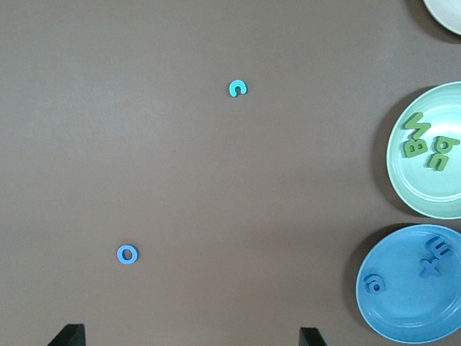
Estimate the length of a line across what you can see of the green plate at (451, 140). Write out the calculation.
True size ≈ 19.6 cm
Edges: (449, 82), (449, 218)
Apparent size = 218 − 82 = 136 px
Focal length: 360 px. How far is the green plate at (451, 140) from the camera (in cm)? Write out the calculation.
Distance = focal length × true size ÷ apparent size = 360 × 19.6 ÷ 136 = 51.9 cm
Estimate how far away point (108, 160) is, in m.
0.563
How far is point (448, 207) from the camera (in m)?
0.545
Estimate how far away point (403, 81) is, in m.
0.529
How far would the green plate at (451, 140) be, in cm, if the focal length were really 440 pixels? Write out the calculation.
Distance = focal length × true size ÷ apparent size = 440 × 19.6 ÷ 136 = 63.4 cm
